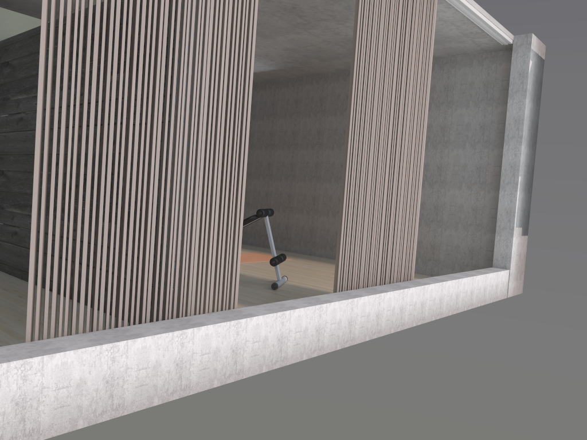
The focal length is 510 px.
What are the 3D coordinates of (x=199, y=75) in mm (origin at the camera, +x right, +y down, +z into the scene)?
(-454, -702, 2464)

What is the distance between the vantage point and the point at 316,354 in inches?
119

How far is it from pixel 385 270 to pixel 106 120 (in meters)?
2.52

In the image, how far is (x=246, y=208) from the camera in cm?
873

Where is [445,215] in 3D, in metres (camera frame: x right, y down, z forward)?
(1.90, -0.05, 6.39)

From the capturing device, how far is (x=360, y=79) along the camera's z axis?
348cm

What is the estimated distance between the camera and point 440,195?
643cm

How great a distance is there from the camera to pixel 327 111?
7.62m

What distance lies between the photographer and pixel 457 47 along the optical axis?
19.6 ft

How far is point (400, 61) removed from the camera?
3876 mm

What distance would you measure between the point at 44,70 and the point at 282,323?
65.6 inches

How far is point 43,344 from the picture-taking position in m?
1.93

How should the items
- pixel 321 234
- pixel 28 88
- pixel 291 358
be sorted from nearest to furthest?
pixel 291 358, pixel 28 88, pixel 321 234

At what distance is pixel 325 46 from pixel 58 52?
188 inches

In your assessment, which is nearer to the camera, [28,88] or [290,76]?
[28,88]

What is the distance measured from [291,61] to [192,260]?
5.18 metres

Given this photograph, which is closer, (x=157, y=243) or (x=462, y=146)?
(x=157, y=243)

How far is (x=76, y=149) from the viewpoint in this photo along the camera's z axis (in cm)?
204

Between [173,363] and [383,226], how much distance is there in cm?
212

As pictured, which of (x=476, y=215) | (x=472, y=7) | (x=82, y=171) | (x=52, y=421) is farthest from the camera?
(x=476, y=215)

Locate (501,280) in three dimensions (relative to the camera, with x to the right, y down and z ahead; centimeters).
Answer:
(220, 64, 538)

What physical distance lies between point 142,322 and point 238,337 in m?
0.48

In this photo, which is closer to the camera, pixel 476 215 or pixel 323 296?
pixel 323 296
